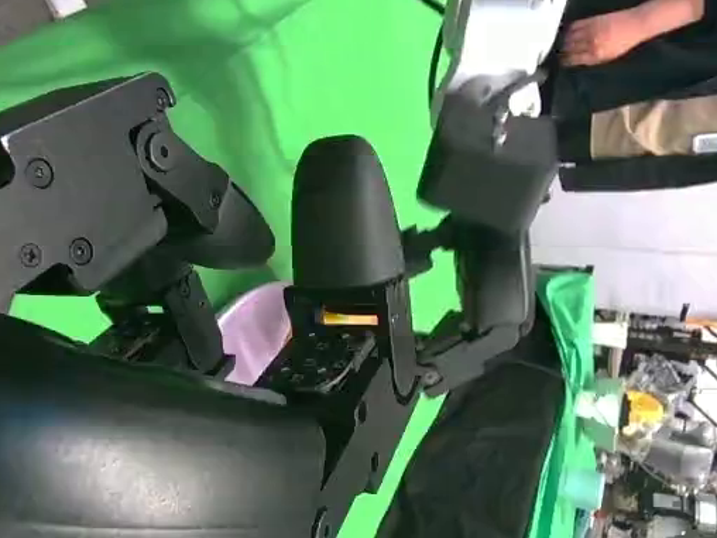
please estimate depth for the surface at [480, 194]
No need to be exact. 0.26 meters
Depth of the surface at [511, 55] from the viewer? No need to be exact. 0.26 meters
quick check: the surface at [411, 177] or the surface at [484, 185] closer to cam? The surface at [484, 185]
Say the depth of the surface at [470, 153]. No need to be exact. 0.25 meters
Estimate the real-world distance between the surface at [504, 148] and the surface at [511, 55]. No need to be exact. 0.04 meters
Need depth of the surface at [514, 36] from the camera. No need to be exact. 0.25 meters
